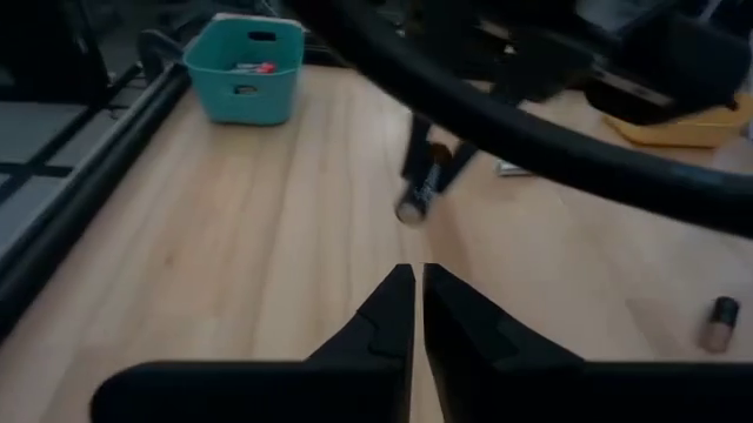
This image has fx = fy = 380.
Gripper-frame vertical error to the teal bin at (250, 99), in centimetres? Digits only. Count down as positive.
-4
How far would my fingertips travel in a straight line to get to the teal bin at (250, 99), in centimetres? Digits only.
32
